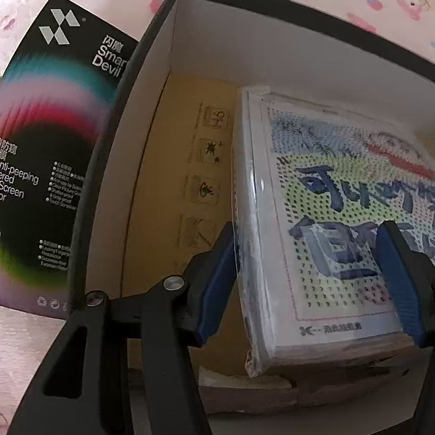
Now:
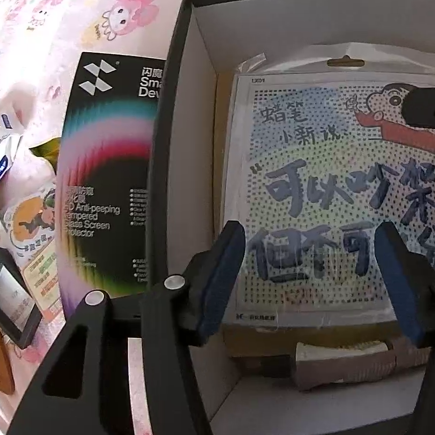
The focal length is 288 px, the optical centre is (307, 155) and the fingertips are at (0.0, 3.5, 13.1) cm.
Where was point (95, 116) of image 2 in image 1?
[43, 68]
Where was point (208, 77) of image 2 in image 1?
[163, 72]
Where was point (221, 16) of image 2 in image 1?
[197, 12]
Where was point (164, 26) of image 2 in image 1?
[138, 0]
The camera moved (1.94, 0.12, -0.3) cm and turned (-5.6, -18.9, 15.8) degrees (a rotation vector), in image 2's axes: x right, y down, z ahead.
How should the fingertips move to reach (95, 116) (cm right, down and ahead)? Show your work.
Same point in image 1: (43, 68)
Lens distortion: too large to triangulate
Estimated depth ≈ 14.9 cm
Right of the camera ≈ -13.8 cm
Down from the camera ≈ -2.5 cm
From the fingertips = (right, down, depth) − fingertips = (-13.8, -2.5, 14.9) − (0.0, 3.5, 13.1) = (-13.8, -6.0, 1.8) cm
If I closed now, would that point be between the fingertips? no
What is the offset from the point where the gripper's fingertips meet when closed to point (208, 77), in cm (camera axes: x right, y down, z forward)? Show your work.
Same point in image 1: (163, 72)
Lens distortion: too large to triangulate
Estimated depth ≈ 19.3 cm
Right of the camera ≈ -7.1 cm
Down from the camera ≈ -5.6 cm
From the fingertips = (right, down, depth) − fingertips = (-7.1, -5.6, 19.3) − (0.0, 3.5, 13.1) = (-7.1, -9.1, 6.2) cm
If I closed now, would that point be between the fingertips? no
